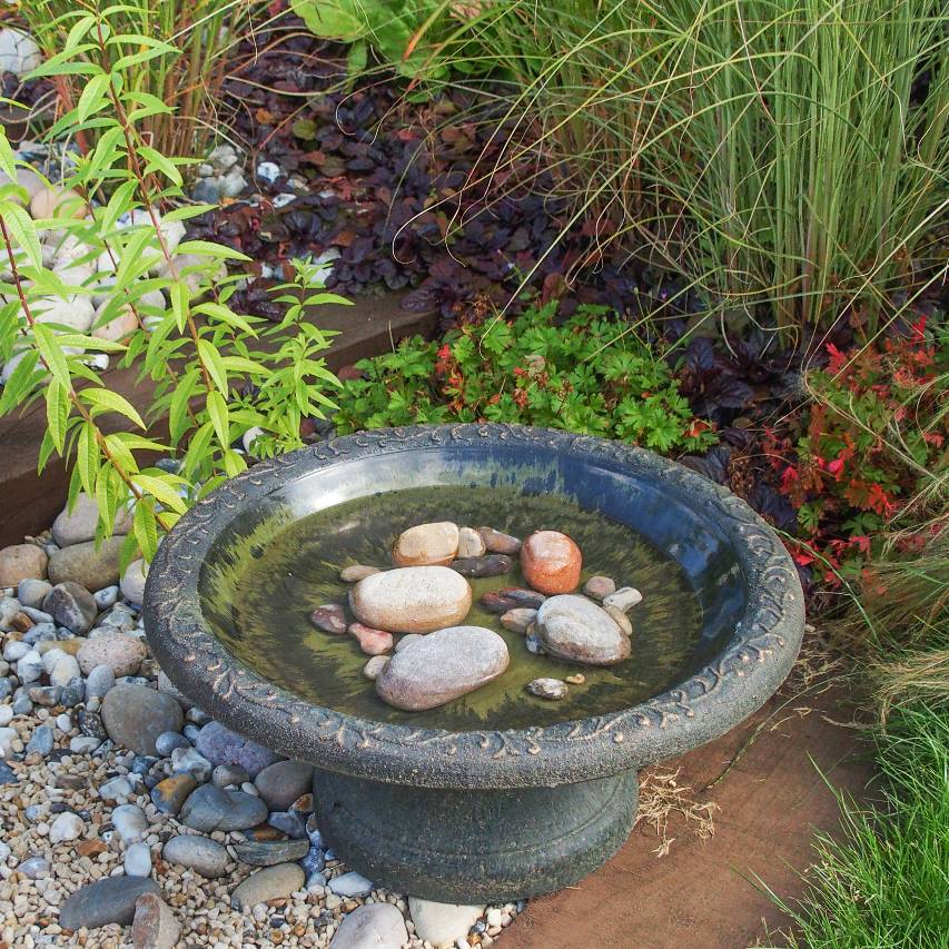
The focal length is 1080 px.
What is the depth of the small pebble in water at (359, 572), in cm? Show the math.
Edge pixels: (341, 580), (378, 568)
Actual span ≈ 8.1 cm
Span in pixels = √((378 − 341)² + (580 − 568)²) = 39 px
Depth = focal length × actual span ÷ span in pixels = 1080 × 8.1 ÷ 39 = 224.3 cm
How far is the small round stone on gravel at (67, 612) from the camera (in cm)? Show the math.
Edge pixels: (47, 594), (96, 622)
Actual span ≈ 15.1 cm
Span in pixels = √((96 − 47)² + (622 − 594)²) = 56 px
Depth = focal length × actual span ÷ span in pixels = 1080 × 15.1 ÷ 56 = 291.2 cm
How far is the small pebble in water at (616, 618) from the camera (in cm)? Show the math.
Edge pixels: (605, 600), (632, 632)
Actual span ≈ 8.0 cm
Span in pixels = √((632 − 605)² + (632 − 600)²) = 42 px
Depth = focal length × actual span ÷ span in pixels = 1080 × 8.0 ÷ 42 = 205.7 cm
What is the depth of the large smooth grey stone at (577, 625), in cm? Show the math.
Edge pixels: (536, 635), (628, 636)
Actual span ≈ 17.0 cm
Span in pixels = √((628 − 536)² + (636 − 635)²) = 92 px
Depth = focal length × actual span ÷ span in pixels = 1080 × 17.0 ÷ 92 = 199.6 cm
